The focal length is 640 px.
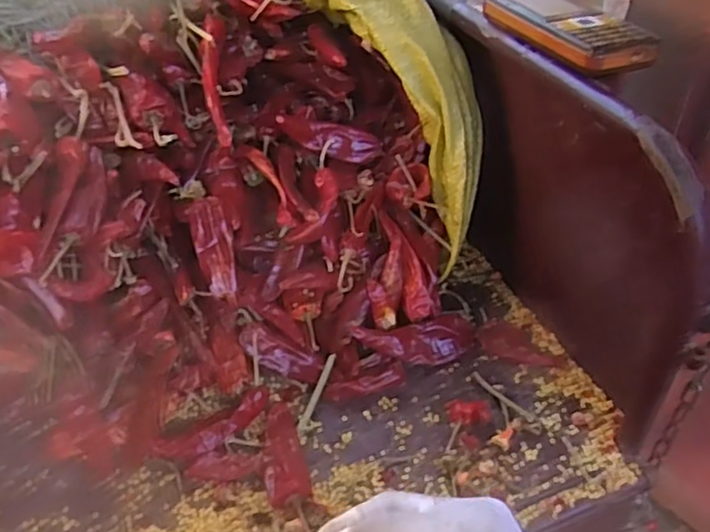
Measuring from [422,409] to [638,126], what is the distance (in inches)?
9.98

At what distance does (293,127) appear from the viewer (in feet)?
1.733

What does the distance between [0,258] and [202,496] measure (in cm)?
20.6

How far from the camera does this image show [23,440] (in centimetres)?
47.3

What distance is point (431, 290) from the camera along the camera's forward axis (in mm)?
525

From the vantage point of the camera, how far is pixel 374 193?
1.796 feet

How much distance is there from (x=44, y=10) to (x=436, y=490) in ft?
1.533

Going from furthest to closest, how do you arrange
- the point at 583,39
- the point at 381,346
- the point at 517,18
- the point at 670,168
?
the point at 381,346
the point at 517,18
the point at 583,39
the point at 670,168

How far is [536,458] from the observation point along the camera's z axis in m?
0.452

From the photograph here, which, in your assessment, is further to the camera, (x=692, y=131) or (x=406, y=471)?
(x=692, y=131)

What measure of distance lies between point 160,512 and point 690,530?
2.446 feet

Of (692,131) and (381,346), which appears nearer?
(381,346)

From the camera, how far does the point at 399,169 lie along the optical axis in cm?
54.6

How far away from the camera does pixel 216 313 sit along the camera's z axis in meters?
0.511

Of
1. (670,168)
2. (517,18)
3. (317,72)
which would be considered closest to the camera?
(670,168)

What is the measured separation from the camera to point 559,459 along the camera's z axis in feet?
1.480

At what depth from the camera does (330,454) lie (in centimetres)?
46.0

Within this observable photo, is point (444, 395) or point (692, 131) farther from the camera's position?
point (692, 131)

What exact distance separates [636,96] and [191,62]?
0.500m

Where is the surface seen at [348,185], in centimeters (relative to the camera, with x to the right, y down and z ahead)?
(-0.5, -6.8, 54.1)

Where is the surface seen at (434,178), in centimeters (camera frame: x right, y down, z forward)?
(6.7, -7.4, 53.9)

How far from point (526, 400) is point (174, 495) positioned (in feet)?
0.881

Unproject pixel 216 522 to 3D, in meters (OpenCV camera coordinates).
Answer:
(-0.092, 0.170, 0.422)
